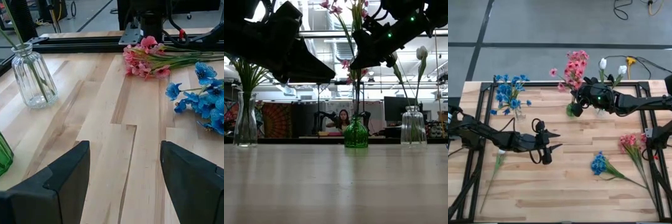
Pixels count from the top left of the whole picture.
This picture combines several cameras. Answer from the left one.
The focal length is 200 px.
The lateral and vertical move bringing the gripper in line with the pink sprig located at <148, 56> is 74 mm right and 25 mm up.
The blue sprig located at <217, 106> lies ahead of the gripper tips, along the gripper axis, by 160 mm.
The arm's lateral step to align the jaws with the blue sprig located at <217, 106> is 137 mm right.
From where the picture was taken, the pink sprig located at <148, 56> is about 420 mm away.
